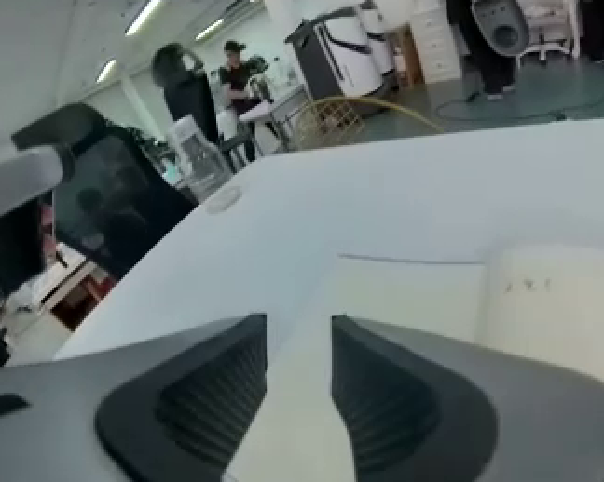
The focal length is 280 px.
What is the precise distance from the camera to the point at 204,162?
1.439 feet

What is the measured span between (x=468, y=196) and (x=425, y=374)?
27.8 centimetres

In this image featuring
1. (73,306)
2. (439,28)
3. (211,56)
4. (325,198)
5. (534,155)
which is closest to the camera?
(534,155)

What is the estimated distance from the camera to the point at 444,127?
6.118ft

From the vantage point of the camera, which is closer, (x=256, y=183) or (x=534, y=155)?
(x=534, y=155)

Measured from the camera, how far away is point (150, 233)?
36.34 inches

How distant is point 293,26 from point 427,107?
5.611 ft

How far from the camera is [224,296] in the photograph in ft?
1.059

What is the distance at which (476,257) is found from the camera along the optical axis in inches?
8.75

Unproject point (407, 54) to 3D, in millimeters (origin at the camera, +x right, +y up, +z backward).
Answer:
(1147, 1922, -2428)

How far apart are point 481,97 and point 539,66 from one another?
851 mm

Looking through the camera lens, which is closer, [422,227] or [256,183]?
[422,227]

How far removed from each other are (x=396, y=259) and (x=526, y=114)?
2100 mm

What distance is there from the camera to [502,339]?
15.8 centimetres

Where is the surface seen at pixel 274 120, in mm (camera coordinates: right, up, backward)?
(-267, 1178, -2548)

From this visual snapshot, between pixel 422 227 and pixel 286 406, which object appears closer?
pixel 286 406

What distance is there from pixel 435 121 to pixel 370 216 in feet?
6.952

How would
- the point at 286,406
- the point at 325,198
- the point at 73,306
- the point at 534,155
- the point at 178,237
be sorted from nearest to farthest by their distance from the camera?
the point at 286,406 < the point at 534,155 < the point at 325,198 < the point at 178,237 < the point at 73,306

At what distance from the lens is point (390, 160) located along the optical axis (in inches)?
15.11

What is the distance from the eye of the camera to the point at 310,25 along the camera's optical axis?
2041 mm

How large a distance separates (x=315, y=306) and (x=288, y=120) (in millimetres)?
2860

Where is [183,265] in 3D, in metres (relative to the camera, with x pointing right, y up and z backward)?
(-0.176, -0.040, -0.407)

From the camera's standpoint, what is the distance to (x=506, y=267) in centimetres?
18.9
